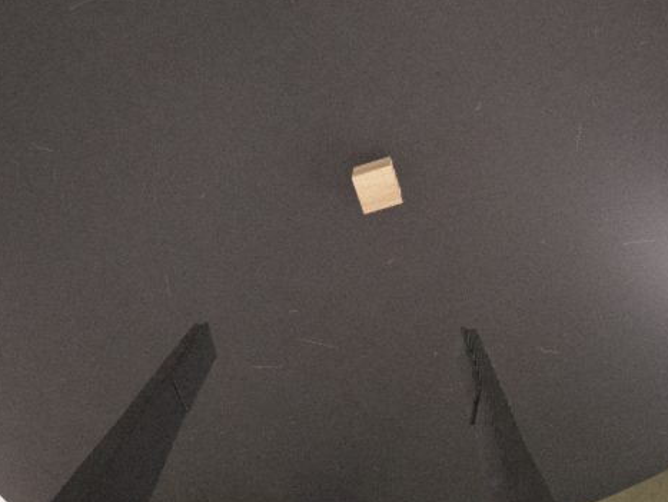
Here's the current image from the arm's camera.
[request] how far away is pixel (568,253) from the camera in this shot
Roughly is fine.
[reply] The distance between the lens and pixel (568,253) is 27 centimetres.
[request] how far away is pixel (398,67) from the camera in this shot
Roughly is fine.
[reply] The distance between the lens and pixel (398,67) is 23 centimetres.
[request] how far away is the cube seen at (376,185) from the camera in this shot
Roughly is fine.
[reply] The distance between the lens and the cube seen at (376,185) is 24 centimetres.
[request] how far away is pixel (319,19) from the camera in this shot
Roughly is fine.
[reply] The distance between the lens and pixel (319,19) is 22 centimetres.
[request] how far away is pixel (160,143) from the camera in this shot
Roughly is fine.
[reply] The distance between the lens and pixel (160,143) is 26 centimetres.
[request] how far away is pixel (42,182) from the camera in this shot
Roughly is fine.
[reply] The distance between the lens and pixel (42,182) is 29 centimetres.
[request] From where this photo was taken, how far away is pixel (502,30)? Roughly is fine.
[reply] Relative to the camera, pixel (502,30) sits at a depth of 21 centimetres.
